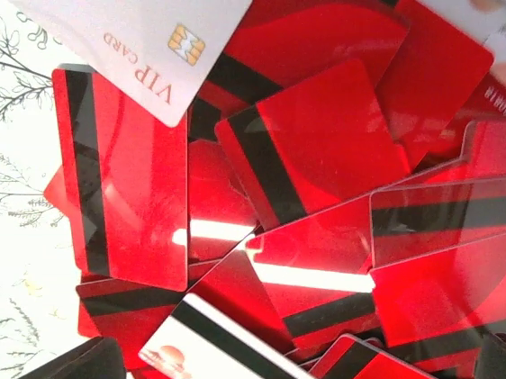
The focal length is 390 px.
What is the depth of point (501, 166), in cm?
13.0
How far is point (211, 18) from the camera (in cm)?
12.5
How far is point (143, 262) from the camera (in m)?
0.165
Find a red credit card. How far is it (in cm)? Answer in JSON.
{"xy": [314, 153], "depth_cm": 13.3}
